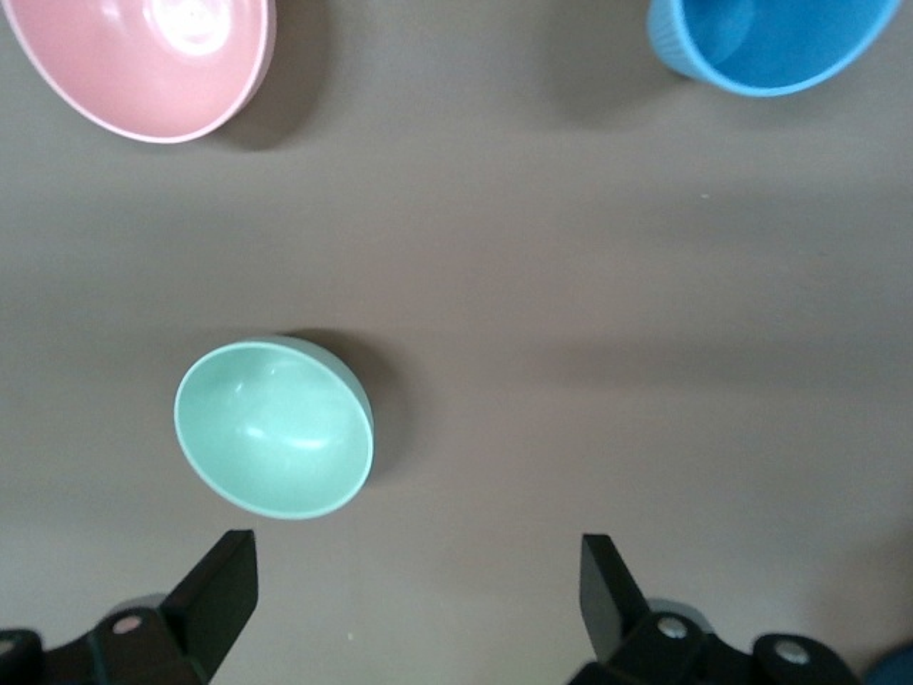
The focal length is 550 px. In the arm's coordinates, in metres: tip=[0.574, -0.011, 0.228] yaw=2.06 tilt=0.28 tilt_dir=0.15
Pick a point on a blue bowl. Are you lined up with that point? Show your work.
Blue bowl: at (759, 49)
Spot straight below the gripper: (471, 308)
Gap right in the image ≈ 0.150 m
Gap up in the image ≈ 0.151 m
Image right, in the arm's axes = (cos(yaw), sin(yaw)) = (cos(2.06), sin(2.06)) = (-0.470, 0.883)
Image up, in the arm's axes = (-sin(yaw), cos(yaw)) = (-0.883, -0.470)
Move = gap right × image right + gap up × image up = 0.150 × (-0.470, 0.883) + 0.151 × (-0.883, -0.470) = (-0.204, 0.061) m
Goal = tip + move = (0.574, -0.011) + (-0.204, 0.061) = (0.370, 0.050) m
Length of the move = √((-0.204)² + 0.061²) = 0.213 m
Lined up (within 0.02 m)? 0.213 ≥ 0.02, so no
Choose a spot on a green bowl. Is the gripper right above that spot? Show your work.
Green bowl: at (274, 424)
Spot straight below the gripper: (471, 308)
Gap right in the image ≈ -0.149 m
Gap up in the image ≈ -0.091 m
Image right, in the arm's axes = (cos(yaw), sin(yaw)) = (cos(2.06), sin(2.06)) = (-0.470, 0.883)
Image up, in the arm's axes = (-sin(yaw), cos(yaw)) = (-0.883, -0.470)
Move = gap right × image right + gap up × image up = -0.149 × (-0.470, 0.883) + (-0.091) × (-0.883, -0.470) = (0.150, -0.089) m
Goal = tip + move = (0.574, -0.011) + (0.150, -0.089) = (0.724, -0.100) m
Length of the move = √(0.150² + (-0.089)²) = 0.174 m
Lined up (within 0.02 m)? 0.174 ≥ 0.02, so no
